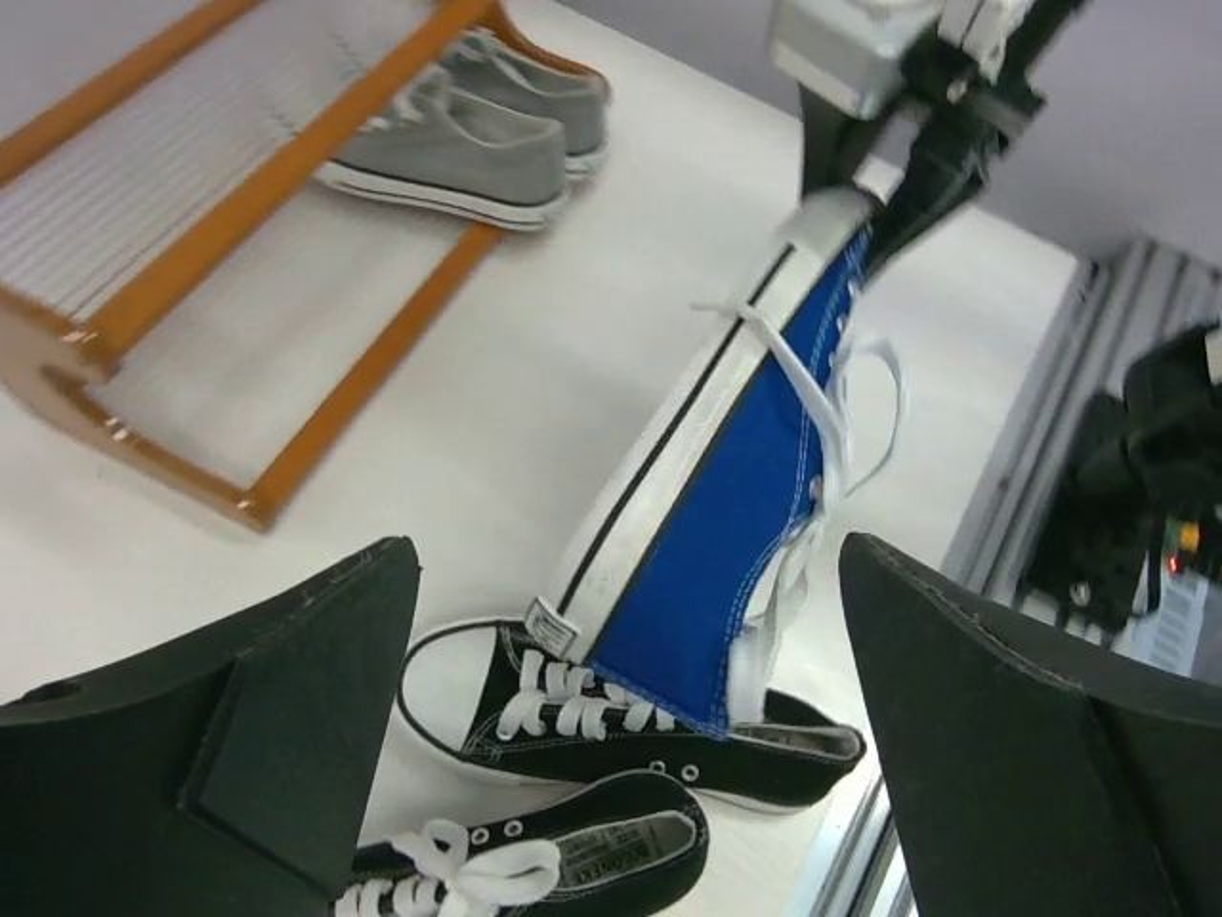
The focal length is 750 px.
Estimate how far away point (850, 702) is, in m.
0.456
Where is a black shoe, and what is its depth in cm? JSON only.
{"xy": [617, 849], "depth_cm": 32.5}
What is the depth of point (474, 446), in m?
0.513
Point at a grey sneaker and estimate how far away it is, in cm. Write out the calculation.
Pixel: (451, 151)
Endpoints: (436, 209), (461, 93)
Size in pixels = sqrt((461 - 436)**2 + (209 - 93)**2) = 119 px
True size ~ 8.5 cm
Distance from the camera = focal length * true size / size in pixels = 750 * 8.5 / 119 = 53.6 cm
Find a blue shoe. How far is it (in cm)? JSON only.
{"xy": [676, 593], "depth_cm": 24.9}
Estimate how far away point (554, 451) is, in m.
0.517
